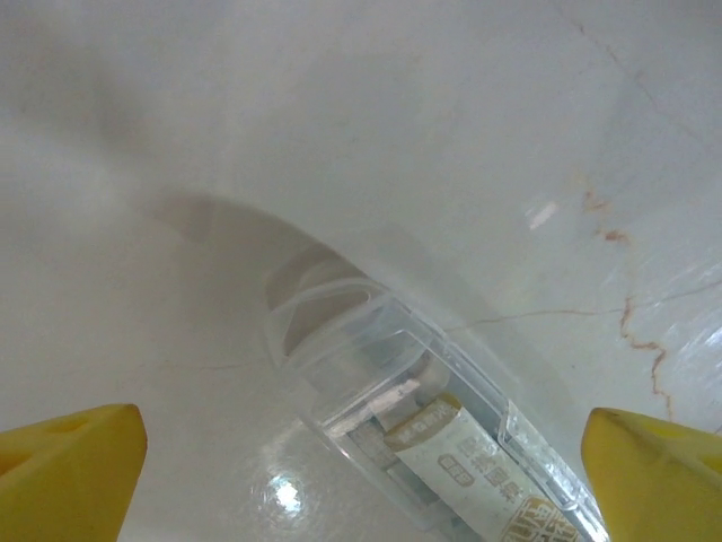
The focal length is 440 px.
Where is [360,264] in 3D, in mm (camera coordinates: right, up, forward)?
(1, 1, 115)

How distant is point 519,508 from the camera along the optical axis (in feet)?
0.394

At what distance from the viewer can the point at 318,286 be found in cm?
11.7

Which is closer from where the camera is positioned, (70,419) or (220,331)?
(70,419)

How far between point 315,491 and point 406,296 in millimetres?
74

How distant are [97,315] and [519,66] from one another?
0.125 m

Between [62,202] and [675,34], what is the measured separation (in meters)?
0.149

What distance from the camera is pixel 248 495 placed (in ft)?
0.467

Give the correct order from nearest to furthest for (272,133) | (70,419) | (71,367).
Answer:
1. (70,419)
2. (272,133)
3. (71,367)

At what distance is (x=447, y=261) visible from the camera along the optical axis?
0.378 feet

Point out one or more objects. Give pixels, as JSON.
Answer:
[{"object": "clear plastic case", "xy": [429, 435]}]

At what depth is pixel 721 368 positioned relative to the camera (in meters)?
0.127

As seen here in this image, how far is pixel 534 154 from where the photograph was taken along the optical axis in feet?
0.349

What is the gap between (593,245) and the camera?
0.374 ft

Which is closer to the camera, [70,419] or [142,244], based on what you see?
[70,419]

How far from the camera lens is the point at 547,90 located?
10.1 cm

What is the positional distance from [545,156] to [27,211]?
0.129 meters

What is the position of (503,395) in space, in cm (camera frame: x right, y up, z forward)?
(4.2, -3.6, 12.6)
